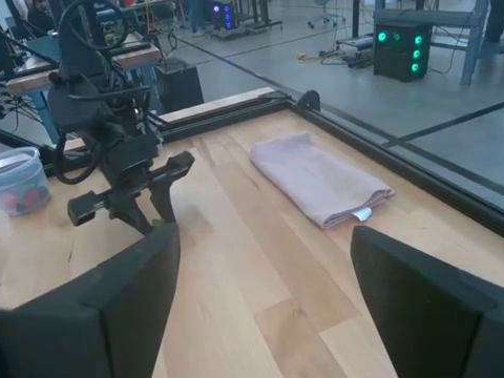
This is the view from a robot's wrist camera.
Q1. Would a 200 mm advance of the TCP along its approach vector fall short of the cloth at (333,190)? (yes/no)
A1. yes

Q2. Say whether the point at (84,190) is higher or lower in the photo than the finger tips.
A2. higher

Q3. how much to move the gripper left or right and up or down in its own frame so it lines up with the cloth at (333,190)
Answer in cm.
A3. 12 cm right; 12 cm down

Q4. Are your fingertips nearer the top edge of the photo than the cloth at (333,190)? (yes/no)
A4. no

